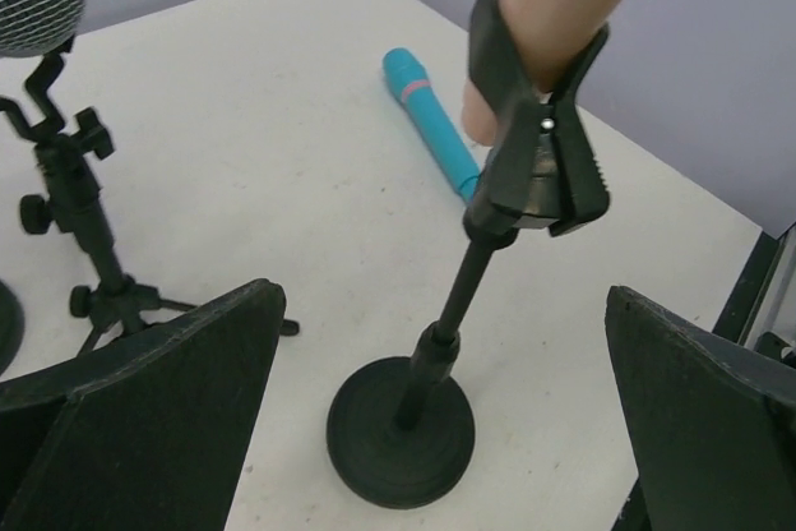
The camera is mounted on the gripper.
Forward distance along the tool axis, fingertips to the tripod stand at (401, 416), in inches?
approximately 2.5 in
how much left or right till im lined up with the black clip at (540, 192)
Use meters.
0.029 m right
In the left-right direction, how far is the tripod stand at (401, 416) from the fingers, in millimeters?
37 mm left
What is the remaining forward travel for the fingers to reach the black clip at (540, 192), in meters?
approximately 0.032 m
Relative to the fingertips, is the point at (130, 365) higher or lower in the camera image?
lower
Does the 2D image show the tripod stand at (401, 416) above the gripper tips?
no
